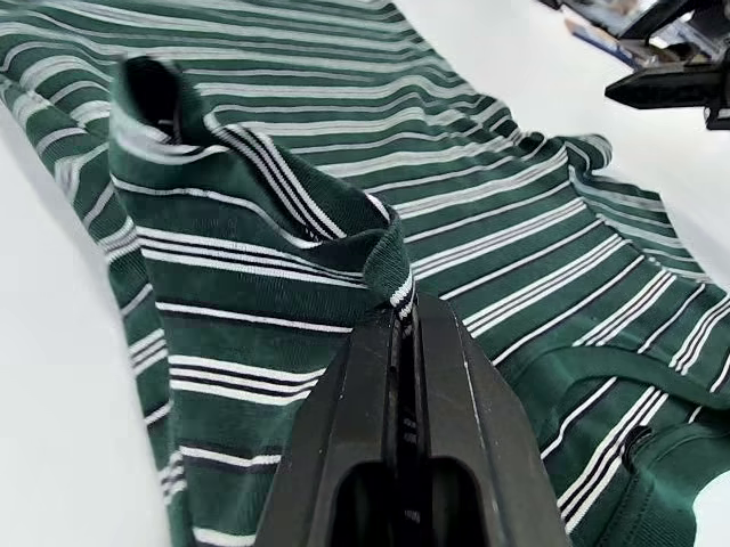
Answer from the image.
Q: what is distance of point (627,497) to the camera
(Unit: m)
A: About 0.133 m.
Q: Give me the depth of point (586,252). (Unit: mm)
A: About 224 mm.
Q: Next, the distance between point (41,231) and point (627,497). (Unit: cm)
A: About 24.8 cm.
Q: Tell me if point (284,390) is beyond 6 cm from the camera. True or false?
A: True.
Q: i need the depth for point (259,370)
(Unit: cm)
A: About 10.8 cm.
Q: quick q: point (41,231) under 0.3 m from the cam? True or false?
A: True.
